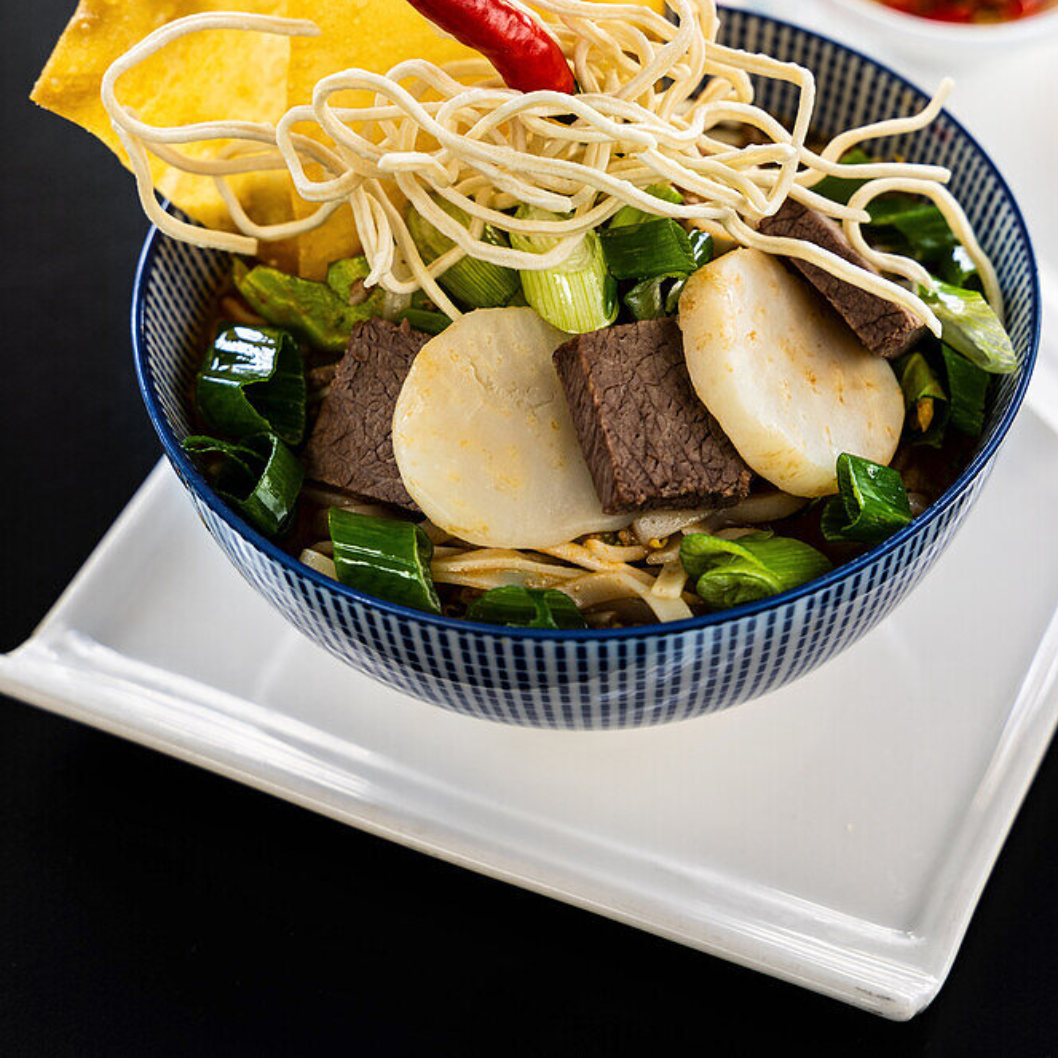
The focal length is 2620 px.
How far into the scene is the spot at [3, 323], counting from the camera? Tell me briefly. About 561mm.
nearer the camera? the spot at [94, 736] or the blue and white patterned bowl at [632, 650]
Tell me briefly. Should be the blue and white patterned bowl at [632, 650].
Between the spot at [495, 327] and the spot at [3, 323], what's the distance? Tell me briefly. Looks like 172mm.
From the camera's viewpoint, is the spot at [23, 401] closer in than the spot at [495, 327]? no
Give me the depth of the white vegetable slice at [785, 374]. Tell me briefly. 421mm.
